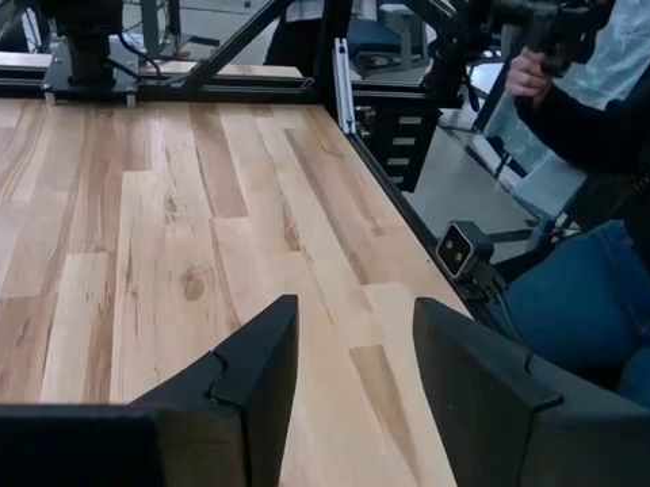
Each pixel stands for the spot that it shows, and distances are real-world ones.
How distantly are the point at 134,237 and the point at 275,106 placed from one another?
0.41 meters

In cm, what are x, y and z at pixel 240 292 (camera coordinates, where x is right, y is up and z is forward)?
(-7.8, -4.5, 40.2)

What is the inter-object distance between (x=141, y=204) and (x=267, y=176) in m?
0.16

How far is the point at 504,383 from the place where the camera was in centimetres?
6.5

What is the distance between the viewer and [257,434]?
6.4 centimetres

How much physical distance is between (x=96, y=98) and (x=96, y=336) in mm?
445

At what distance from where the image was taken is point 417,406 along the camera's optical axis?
1.117 feet

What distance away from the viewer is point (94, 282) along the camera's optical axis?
384 mm

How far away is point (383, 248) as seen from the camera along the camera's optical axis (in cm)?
48.8

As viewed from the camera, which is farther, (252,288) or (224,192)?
(224,192)

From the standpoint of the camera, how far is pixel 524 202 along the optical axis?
0.93 meters

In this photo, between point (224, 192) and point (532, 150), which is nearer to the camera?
point (224, 192)

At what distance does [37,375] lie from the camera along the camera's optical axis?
0.31m

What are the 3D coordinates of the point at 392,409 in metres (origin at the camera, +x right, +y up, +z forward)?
(0.052, -0.128, 0.336)

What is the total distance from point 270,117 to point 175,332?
18.08 inches

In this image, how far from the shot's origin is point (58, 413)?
0.03 metres

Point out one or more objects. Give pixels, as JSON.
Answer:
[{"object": "seated person", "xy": [642, 203]}]
